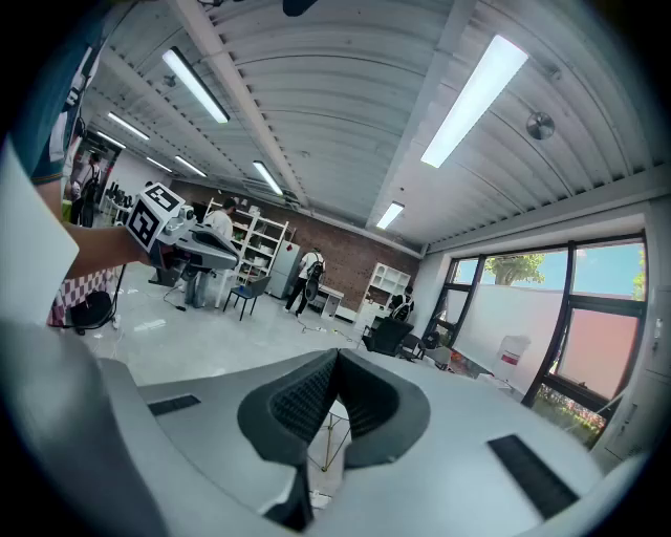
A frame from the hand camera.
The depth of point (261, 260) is 4.5m.
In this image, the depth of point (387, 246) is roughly 5.0m.
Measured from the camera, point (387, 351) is 2.3m away.
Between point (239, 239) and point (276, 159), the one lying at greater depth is point (239, 239).
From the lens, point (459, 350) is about 2.5m away.
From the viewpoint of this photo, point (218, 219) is 2.0m away.
